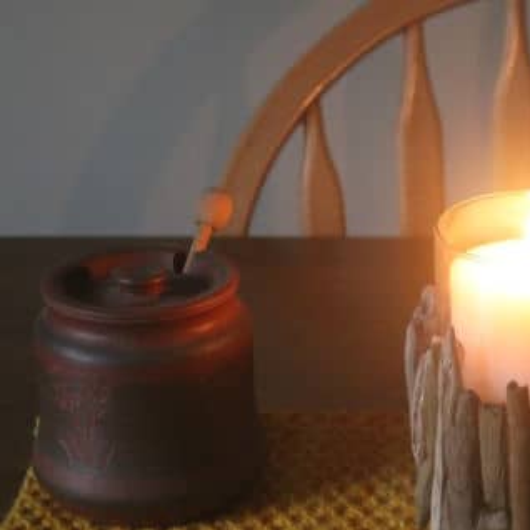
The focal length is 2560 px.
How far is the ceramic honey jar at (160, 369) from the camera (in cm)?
115.0
